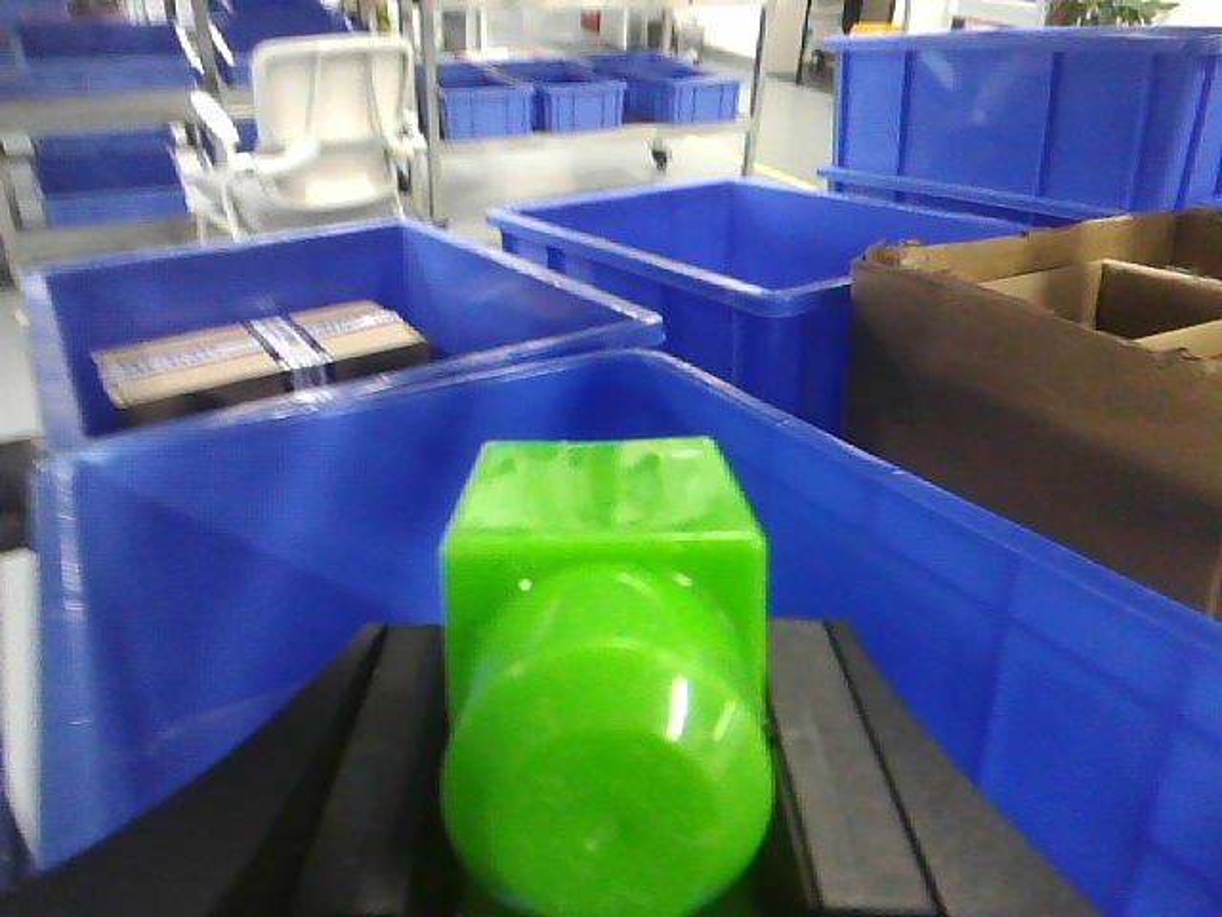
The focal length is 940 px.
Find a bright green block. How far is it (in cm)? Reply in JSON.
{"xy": [602, 554], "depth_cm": 9.1}
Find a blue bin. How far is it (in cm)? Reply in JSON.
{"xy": [231, 575], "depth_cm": 46.7}
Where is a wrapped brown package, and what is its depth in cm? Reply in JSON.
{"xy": [258, 352], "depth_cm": 81.1}
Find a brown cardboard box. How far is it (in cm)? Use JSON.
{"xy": [1032, 383], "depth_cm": 54.8}
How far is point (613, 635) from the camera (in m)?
0.080
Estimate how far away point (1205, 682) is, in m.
0.298
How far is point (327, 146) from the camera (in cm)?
193.0
